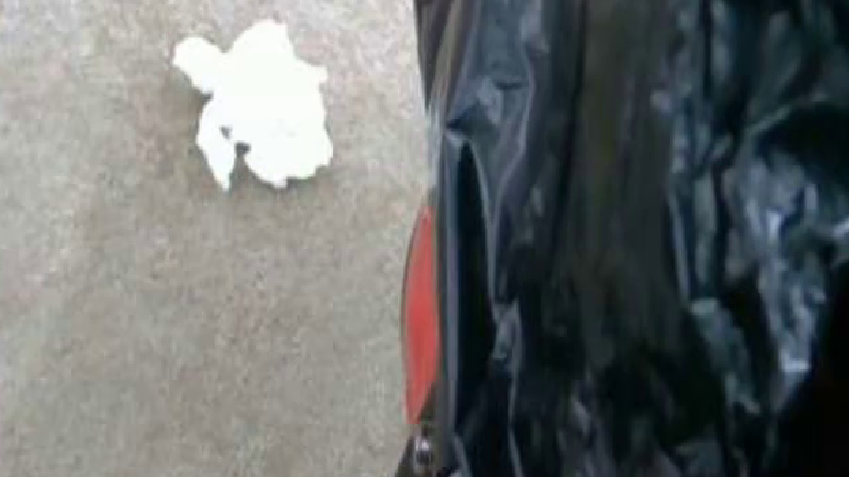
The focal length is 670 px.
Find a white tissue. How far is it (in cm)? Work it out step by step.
Pixel: (266, 108)
Edge pixels: (199, 123), (319, 87)
Apparent size = √((319 − 199)² + (123 − 87)²) = 125 px
True size ≈ 7.1 cm
Depth = focal length × true size ÷ apparent size = 670 × 7.1 ÷ 125 = 38.1 cm
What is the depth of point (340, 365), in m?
0.393
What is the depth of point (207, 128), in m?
0.379
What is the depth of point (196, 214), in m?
0.374
